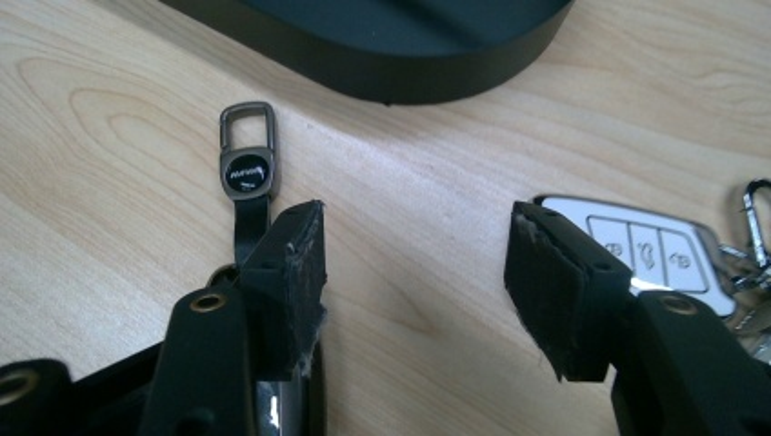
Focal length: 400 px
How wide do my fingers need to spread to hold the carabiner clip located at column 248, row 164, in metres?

0.022 m

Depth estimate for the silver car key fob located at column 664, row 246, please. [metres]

0.130 m

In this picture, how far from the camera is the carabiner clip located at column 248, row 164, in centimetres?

14.5 cm

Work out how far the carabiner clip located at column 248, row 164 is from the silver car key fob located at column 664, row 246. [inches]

5.8 in

